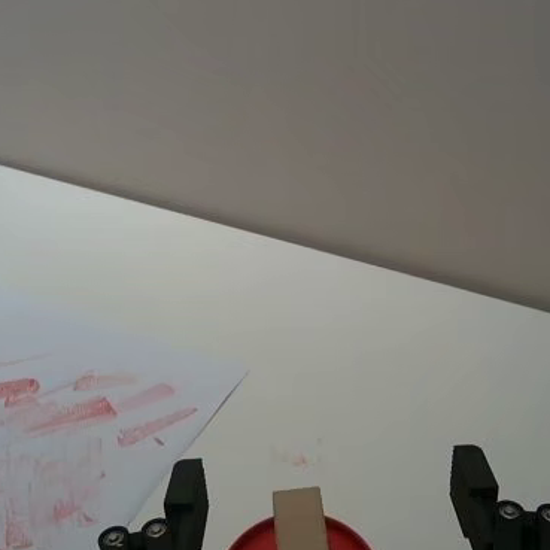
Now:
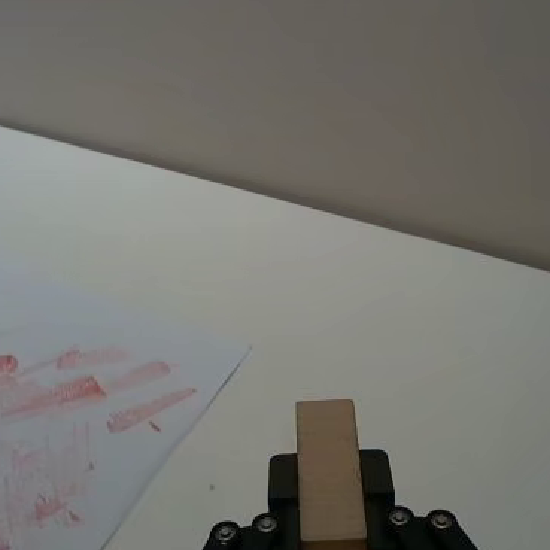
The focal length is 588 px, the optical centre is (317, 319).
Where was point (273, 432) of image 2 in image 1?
[264, 447]
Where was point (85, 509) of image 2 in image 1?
[98, 512]
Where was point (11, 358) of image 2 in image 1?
[33, 381]
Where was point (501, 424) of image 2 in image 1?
[469, 440]
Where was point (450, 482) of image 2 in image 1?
[421, 490]
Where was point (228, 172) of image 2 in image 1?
[230, 213]
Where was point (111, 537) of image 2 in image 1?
hidden
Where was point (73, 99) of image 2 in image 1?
[90, 147]
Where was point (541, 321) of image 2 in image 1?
[511, 348]
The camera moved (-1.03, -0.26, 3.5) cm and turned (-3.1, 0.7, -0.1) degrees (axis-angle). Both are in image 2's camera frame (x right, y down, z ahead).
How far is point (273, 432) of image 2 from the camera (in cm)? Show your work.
Match in image 1: (264, 447)
Lens distortion: small
With the camera's turn undone = (264, 447) rotated by (3.1, -0.7, 0.1) degrees = (257, 414)
Disparity in y = 414 - 432 = -18 px
Pixels from centre = 414 - 319 = 95 px
Depth = (focal length × move down - pixels from centre × move ahead) / disparity = (588 × (-0.26) - 95 × 3.5) / (-18) = (-152.88 - 332.5) / (-18) = -485.38 / (-18) = 27.0 cm
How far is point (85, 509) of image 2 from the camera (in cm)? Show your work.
Match in image 1: (98, 512)
Lens distortion: small
With the camera's turn undone = (98, 512) rotated by (3.1, -0.7, 0.1) degrees = (93, 478)
Disparity in y = 478 - 509 = -31 px
Pixels from centre = 478 - 319 = 159 px
Depth = (focal length × move down - pixels from centre × move ahead) / disparity = (588 × (-0.26) - 159 × 3.5) / (-31) = (-152.88 - 556.5) / (-31) = -709.38 / (-31) = 22.9 cm
